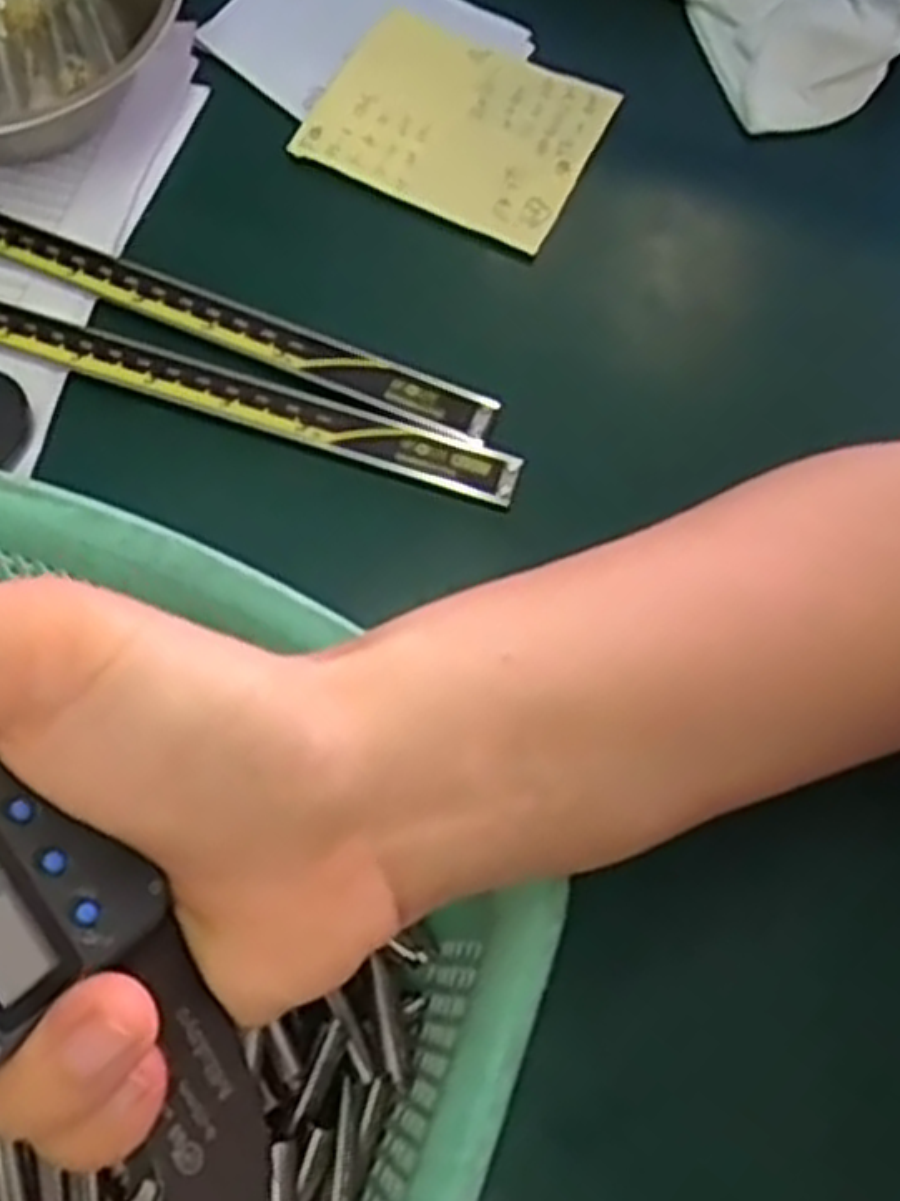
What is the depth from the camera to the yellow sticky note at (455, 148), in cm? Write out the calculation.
Edge pixels: (336, 72), (581, 176)
Real size across the line of sight ≈ 9.5 cm
Apparent size = √((581 − 336)² + (176 − 72)²) = 266 px
Focal length ≈ 1200 px
Distance from the camera = focal length × real size ÷ apparent size = 1200 × 9.5 ÷ 266 = 42.9 cm
